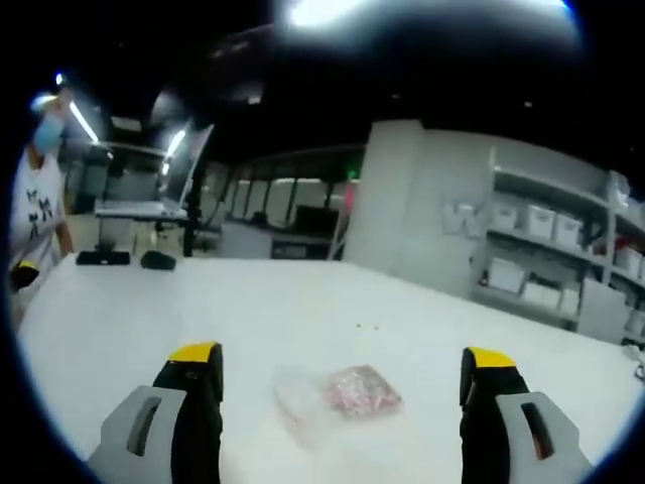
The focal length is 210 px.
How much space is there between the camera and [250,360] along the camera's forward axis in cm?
21.6

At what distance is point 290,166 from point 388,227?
103.50 inches

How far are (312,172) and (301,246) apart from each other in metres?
2.010

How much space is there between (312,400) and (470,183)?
110.68 inches

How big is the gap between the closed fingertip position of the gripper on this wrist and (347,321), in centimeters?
28.7

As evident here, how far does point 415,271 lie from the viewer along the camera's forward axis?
248.0 cm

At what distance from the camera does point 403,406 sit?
0.183 metres

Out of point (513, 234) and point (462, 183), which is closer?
point (513, 234)

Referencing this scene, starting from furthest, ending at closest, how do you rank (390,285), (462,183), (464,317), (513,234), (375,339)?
(462,183) → (513,234) → (390,285) → (464,317) → (375,339)

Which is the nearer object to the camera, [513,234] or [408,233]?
[513,234]

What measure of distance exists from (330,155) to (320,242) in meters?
1.908

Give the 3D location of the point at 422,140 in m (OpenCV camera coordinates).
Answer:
(1.197, -1.516, 2.488)

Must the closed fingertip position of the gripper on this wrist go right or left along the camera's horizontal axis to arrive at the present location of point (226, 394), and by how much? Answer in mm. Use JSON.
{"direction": "left", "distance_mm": 115}

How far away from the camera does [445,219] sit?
235.4 cm

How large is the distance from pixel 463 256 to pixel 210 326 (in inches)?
101.66

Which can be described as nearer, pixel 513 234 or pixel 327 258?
pixel 513 234

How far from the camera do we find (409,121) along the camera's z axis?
2.426 m

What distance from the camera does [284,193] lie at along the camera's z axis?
164.85 inches

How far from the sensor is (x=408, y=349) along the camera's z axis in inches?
12.74

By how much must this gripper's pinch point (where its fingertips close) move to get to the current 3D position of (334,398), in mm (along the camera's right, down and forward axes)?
(-13, 99, 58)

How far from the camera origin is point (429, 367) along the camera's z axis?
270 millimetres

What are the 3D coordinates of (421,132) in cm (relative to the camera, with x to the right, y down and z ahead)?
(118.0, -162.3, 244.2)

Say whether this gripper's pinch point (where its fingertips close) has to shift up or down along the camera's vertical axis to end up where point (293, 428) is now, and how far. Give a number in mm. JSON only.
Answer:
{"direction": "down", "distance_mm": 98}

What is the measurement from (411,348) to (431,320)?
0.198m

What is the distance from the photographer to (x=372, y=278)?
0.872m

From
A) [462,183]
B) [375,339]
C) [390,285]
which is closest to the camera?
[375,339]

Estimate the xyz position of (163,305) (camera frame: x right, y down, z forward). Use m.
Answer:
(-0.277, 0.087, 0.254)
